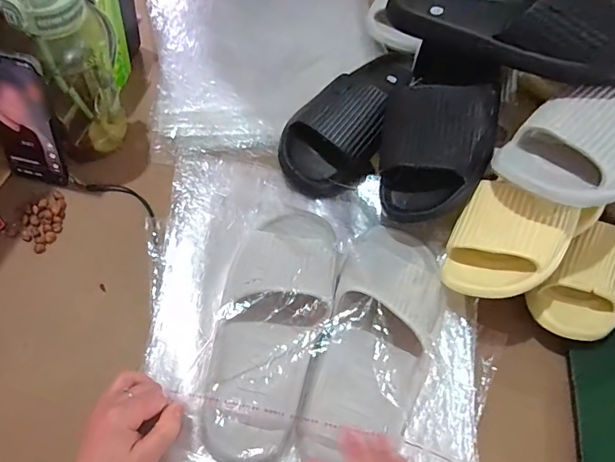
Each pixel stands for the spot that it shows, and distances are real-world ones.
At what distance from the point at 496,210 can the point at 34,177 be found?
1.757ft

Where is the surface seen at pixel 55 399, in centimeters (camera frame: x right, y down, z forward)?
(-31.5, 20.9, 50.1)

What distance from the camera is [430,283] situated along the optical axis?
0.498 meters

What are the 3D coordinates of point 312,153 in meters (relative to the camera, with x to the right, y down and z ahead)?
(0.002, -0.093, 0.589)

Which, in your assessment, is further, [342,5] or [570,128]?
[342,5]

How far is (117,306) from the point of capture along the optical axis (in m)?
0.572

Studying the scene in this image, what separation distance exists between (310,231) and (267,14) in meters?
0.407

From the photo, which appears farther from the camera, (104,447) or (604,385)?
(604,385)

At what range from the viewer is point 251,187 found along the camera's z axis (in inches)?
21.70

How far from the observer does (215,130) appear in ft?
2.011

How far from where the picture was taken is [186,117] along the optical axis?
0.613 metres

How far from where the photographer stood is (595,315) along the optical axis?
0.541 metres

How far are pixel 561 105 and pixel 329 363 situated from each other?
1.107 ft

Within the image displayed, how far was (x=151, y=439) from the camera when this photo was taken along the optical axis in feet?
1.185

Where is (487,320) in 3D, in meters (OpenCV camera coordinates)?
(0.209, 0.109, 0.559)

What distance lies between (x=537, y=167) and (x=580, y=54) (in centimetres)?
10.5

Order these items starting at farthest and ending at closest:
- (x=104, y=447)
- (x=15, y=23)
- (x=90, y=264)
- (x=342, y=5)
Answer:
(x=342, y=5) > (x=90, y=264) > (x=15, y=23) > (x=104, y=447)

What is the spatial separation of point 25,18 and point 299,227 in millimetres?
333

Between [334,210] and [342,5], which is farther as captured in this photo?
[342,5]

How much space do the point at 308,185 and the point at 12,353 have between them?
0.407 meters

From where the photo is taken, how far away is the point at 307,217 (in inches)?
21.45

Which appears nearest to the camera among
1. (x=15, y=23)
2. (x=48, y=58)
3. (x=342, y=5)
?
(x=15, y=23)

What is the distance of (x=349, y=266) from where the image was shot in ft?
1.535
